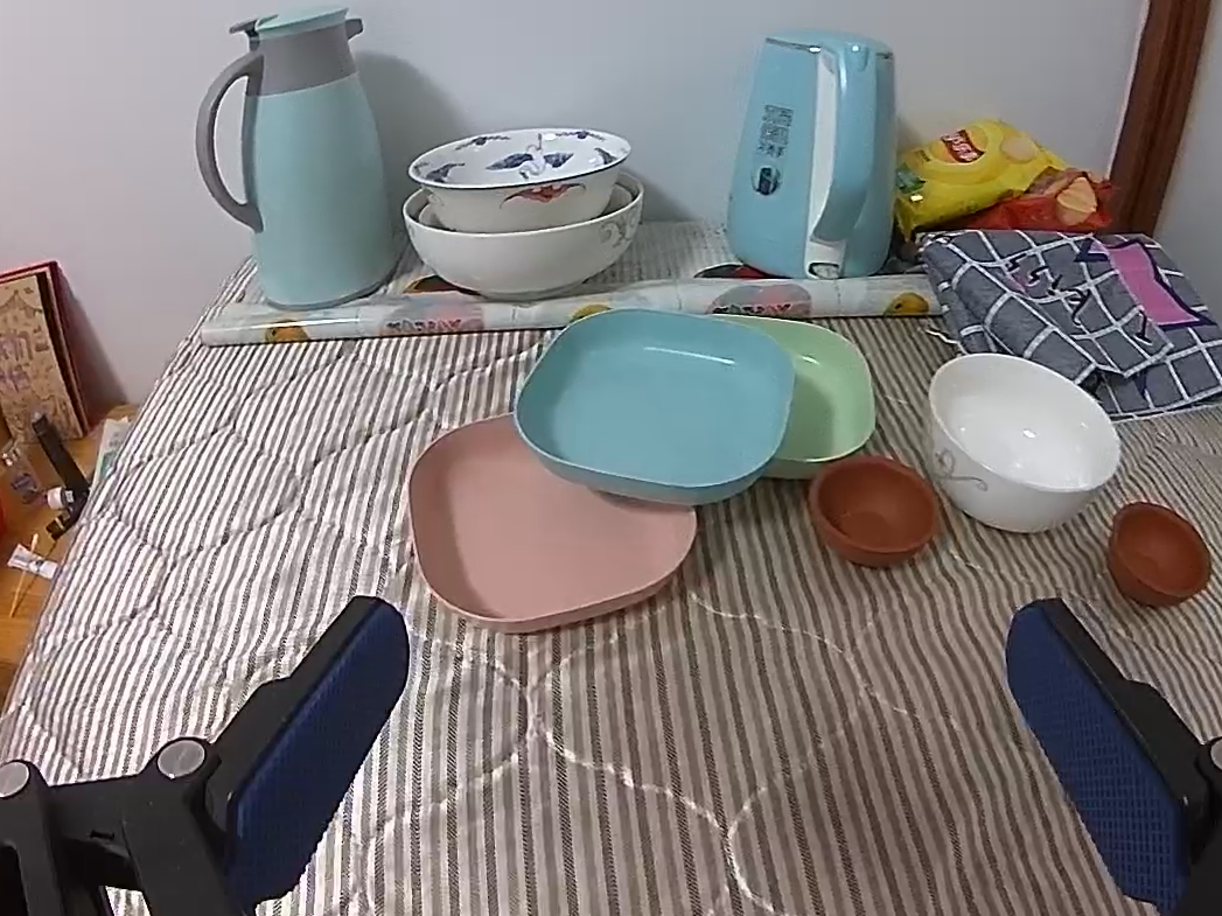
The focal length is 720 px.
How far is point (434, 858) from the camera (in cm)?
23.1
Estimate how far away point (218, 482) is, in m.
0.378
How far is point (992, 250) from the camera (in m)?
0.536
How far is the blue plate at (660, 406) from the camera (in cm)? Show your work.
Physical size ≈ 14.4 cm
Edge pixels: (528, 379), (785, 428)
Size in the image = √((785 − 528)² + (428 − 379)²) = 262 px
Distance = focal length × physical size / size in the image = 720 × 14.4 / 262 = 39.6 cm
